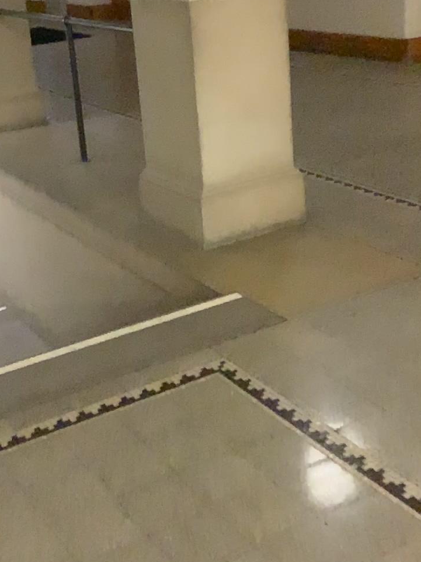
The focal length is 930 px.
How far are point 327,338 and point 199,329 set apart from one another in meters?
0.48

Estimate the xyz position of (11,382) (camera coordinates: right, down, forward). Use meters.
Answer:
(-0.71, 0.36, 3.31)

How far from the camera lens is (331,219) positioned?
4.59 m

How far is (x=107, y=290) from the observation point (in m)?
4.84

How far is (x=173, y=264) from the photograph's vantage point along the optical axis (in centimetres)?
436

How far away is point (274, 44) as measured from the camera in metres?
4.33

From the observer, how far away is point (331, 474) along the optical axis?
2.67 m

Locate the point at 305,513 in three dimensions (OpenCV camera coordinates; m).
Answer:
(0.25, 0.61, 2.52)

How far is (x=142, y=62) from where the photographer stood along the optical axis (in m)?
4.46

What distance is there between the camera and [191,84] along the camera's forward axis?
13.7 ft

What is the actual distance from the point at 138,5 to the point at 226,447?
2.36 m

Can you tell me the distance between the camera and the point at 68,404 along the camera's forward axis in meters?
3.11

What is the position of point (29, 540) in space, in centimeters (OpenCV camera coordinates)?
(-48, 68, 248)

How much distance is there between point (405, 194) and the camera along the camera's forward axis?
4.86 metres
